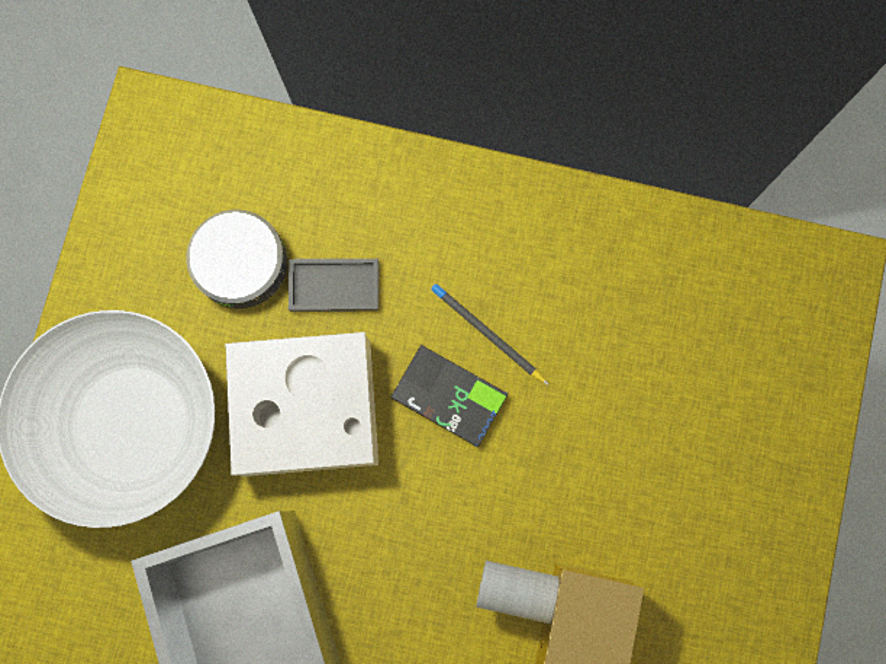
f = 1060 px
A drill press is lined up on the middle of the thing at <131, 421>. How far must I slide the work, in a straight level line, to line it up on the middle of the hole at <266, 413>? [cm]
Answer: 12.8 cm
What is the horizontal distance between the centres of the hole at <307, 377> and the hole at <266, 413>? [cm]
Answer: 4.5 cm
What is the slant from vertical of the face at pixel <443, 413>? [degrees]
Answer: 89 deg
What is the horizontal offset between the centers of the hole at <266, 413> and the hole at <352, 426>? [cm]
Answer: 7.3 cm
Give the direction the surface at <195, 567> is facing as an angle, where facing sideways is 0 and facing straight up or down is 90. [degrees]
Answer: 90 deg
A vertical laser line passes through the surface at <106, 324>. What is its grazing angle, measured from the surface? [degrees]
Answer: 23 deg
